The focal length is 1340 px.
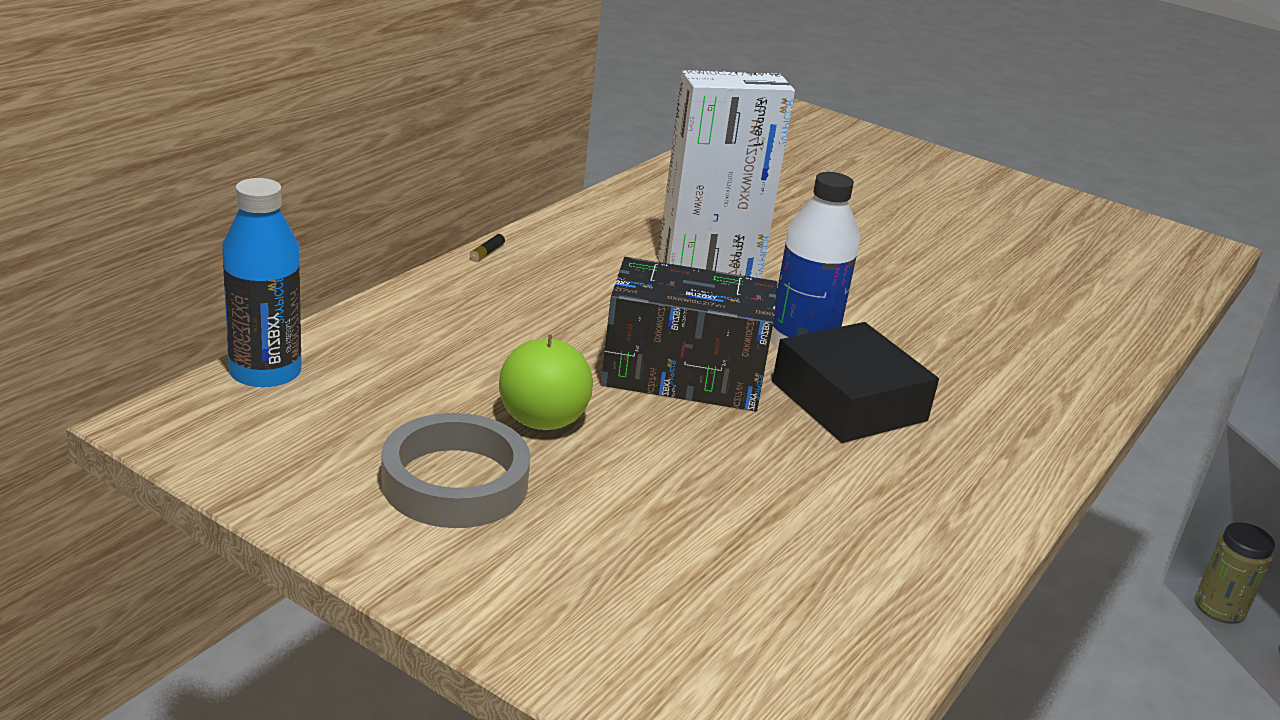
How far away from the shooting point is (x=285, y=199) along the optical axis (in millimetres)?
1432

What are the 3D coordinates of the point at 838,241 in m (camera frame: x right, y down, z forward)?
(0.156, -0.093, 1.057)

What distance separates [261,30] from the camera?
1.32m

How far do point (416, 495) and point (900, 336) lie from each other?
486mm

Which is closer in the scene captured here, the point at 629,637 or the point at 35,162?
the point at 629,637

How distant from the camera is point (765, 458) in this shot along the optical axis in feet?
3.20

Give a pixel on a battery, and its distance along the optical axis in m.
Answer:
[487,247], 1.197 m

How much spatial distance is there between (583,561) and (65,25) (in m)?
0.67

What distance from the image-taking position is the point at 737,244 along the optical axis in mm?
1197

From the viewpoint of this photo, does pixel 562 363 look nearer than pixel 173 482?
No

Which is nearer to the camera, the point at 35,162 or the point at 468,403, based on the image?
the point at 468,403

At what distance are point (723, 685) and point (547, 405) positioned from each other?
0.837 ft

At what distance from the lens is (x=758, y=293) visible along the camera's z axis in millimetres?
1025

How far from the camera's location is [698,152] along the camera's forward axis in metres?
1.14

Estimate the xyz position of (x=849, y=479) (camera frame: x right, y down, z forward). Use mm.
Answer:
(150, 86, 964)

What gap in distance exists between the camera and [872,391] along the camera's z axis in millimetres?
994

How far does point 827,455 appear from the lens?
3.239ft

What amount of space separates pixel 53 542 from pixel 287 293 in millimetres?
560
